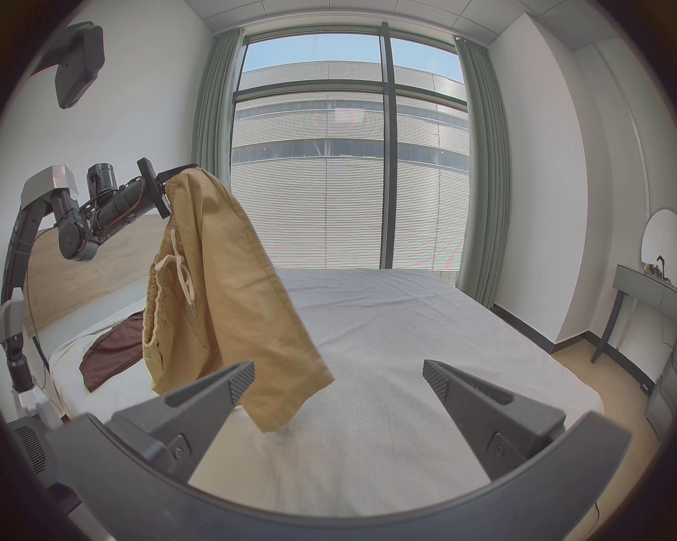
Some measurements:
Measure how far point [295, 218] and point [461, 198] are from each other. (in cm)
About 146.9cm.
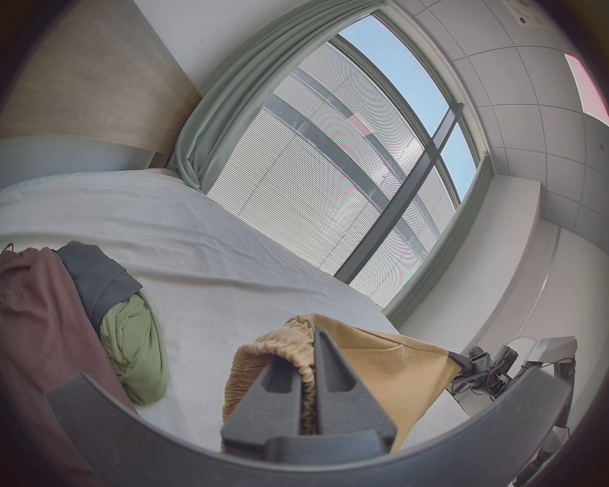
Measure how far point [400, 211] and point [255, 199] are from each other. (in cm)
About 122.2cm.
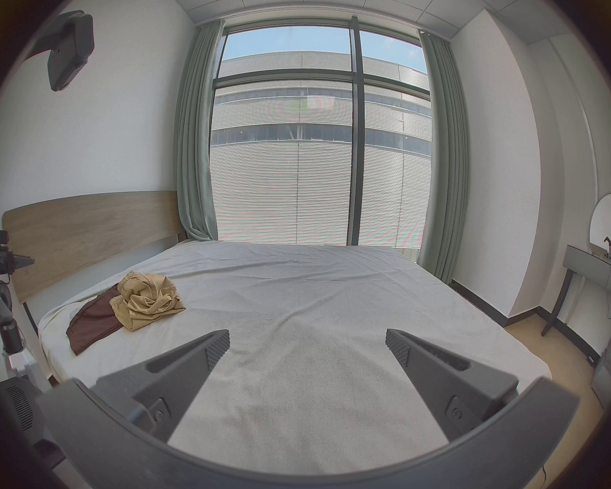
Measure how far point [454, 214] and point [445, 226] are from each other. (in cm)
About 16.6cm.
